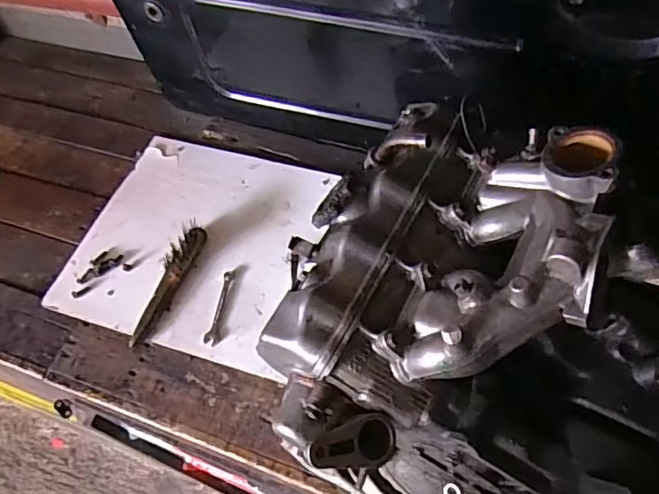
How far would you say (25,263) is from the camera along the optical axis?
90.0 centimetres

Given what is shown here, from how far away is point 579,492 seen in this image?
0.446 metres

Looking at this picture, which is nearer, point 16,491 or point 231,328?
point 231,328

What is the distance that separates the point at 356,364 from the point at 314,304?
6.2 centimetres

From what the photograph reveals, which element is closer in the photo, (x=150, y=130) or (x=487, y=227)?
(x=487, y=227)

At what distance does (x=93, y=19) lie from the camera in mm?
1059

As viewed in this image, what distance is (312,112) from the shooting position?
97.9cm

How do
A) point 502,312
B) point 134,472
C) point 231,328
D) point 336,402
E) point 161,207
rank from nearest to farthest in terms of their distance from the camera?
1. point 502,312
2. point 336,402
3. point 231,328
4. point 161,207
5. point 134,472

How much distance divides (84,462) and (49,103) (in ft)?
2.788

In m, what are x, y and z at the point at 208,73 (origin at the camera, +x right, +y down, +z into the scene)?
(-0.201, -0.289, 0.935)

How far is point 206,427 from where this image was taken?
74.8 centimetres

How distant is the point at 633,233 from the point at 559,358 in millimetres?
135

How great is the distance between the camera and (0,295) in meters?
0.875

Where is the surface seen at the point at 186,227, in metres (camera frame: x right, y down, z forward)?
(-0.221, -0.031, 0.868)

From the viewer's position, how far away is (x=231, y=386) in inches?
30.23

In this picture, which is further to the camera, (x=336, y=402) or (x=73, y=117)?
(x=73, y=117)

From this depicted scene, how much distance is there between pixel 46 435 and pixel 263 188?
37.78 inches

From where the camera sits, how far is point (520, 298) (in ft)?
1.358

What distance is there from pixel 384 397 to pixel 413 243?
140 millimetres

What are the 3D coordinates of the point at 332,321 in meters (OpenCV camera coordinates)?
(0.003, 0.063, 0.471)

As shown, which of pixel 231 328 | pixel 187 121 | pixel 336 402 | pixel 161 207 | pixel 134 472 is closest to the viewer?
pixel 336 402

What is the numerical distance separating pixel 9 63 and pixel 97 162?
0.377 meters

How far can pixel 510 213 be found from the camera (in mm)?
493
